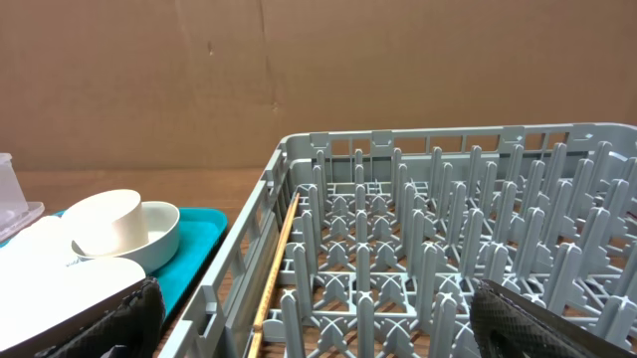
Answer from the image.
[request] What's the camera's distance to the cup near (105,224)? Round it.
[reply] 33 centimetres
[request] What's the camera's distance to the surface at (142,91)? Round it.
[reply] 61 centimetres
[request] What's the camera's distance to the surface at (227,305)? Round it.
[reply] 25 centimetres
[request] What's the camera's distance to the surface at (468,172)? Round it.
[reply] 45 centimetres
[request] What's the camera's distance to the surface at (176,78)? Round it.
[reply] 59 centimetres
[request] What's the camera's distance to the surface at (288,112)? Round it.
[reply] 60 centimetres
